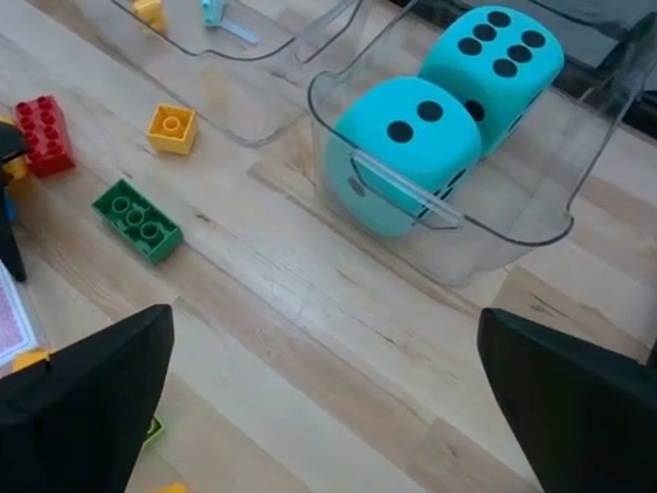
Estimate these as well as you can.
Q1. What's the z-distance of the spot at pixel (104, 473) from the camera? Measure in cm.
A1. 7.3cm

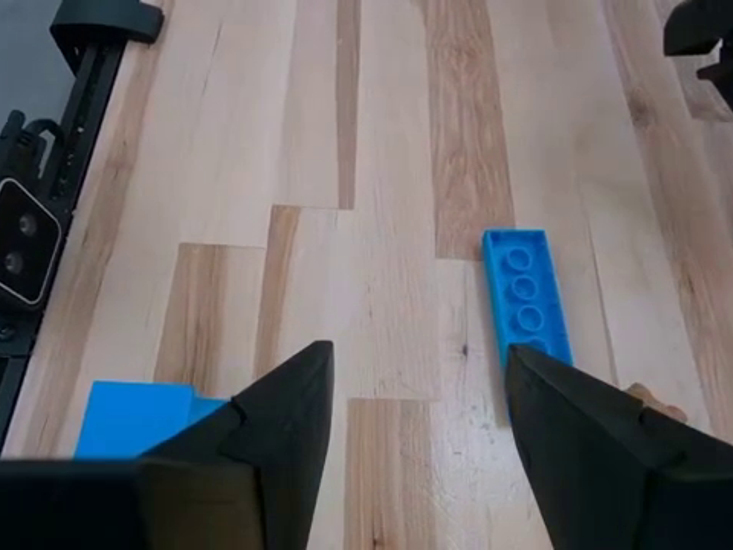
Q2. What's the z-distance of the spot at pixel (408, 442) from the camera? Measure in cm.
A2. 22.1cm

